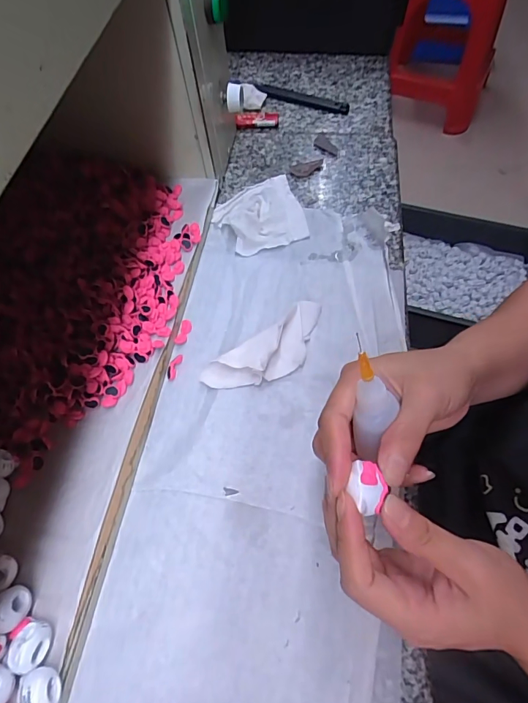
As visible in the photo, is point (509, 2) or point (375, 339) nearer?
point (375, 339)

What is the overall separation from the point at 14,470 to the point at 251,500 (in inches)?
6.89

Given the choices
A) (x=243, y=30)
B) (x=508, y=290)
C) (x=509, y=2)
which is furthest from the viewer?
(x=509, y=2)

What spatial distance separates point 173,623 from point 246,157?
18.07 inches

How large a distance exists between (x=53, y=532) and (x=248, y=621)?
14.5cm

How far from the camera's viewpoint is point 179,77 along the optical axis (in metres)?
0.367

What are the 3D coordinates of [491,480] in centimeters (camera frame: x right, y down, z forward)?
(17.0, 9.6, 31.3)

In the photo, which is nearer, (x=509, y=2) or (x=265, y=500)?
(x=265, y=500)

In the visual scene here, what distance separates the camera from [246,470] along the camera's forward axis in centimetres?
31.3

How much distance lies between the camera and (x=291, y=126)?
20.52 inches

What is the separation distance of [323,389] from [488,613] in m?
0.183

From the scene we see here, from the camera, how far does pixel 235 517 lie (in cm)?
29.6

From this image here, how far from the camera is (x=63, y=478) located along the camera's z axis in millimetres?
307

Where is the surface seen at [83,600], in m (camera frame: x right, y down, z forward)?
(-0.114, 0.158, 0.266)

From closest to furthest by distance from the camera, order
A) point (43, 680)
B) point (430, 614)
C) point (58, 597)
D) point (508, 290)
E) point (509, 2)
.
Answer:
point (430, 614), point (43, 680), point (58, 597), point (508, 290), point (509, 2)

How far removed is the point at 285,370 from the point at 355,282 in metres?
0.112

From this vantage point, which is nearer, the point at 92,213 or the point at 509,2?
the point at 92,213

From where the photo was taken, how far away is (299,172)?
0.463 metres

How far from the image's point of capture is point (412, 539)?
19.9 centimetres

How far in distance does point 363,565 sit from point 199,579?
140mm

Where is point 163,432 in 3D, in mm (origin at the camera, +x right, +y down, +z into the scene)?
(-79, 64, 328)

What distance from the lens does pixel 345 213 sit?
43.8 cm

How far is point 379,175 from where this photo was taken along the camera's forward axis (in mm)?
463
